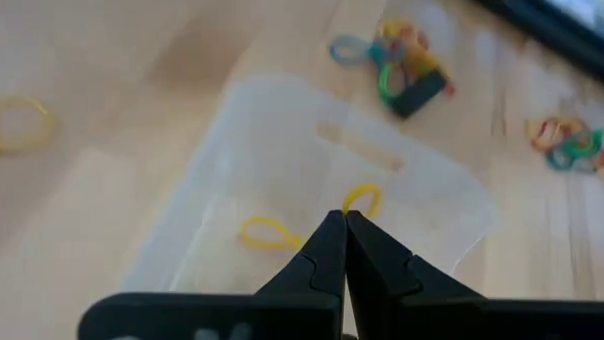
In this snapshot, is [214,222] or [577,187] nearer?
[214,222]

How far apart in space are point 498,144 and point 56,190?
35.3 cm

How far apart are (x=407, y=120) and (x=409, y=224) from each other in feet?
0.306

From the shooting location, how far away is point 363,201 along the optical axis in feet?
0.788

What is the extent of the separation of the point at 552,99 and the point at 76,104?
0.469m

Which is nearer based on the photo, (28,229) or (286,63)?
(28,229)

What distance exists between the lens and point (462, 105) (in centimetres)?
32.0

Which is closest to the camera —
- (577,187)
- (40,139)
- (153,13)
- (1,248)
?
(1,248)

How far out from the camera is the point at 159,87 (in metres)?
0.221

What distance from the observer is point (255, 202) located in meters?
0.210

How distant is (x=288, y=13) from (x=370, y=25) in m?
0.086

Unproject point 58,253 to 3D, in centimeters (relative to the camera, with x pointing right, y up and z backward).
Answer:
(-12.4, -4.3, -16.7)

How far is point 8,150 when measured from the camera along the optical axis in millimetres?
177

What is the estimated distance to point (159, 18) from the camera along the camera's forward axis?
0.796 ft

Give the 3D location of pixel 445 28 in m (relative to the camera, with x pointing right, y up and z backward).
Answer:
(0.159, 0.157, -0.363)

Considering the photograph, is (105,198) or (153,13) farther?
(153,13)

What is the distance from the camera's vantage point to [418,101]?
0.931 ft

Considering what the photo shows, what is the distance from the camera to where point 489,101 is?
338 millimetres

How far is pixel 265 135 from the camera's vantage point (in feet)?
0.769

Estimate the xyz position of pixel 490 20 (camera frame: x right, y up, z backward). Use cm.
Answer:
(23.3, 18.5, -40.3)

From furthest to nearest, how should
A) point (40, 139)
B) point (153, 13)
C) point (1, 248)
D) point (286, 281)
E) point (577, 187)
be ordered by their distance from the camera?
point (577, 187) → point (153, 13) → point (40, 139) → point (1, 248) → point (286, 281)

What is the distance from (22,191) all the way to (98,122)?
5.4 cm

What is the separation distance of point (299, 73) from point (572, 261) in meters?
0.290
